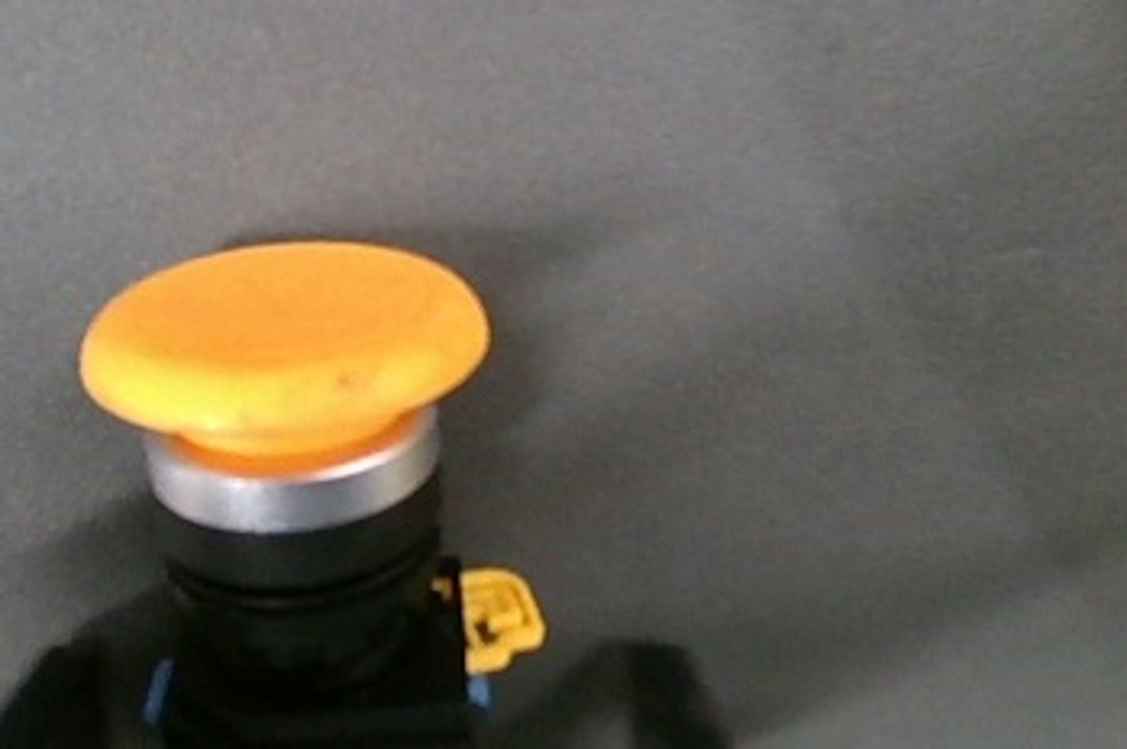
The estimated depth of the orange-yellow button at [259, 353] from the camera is 11 centimeters.
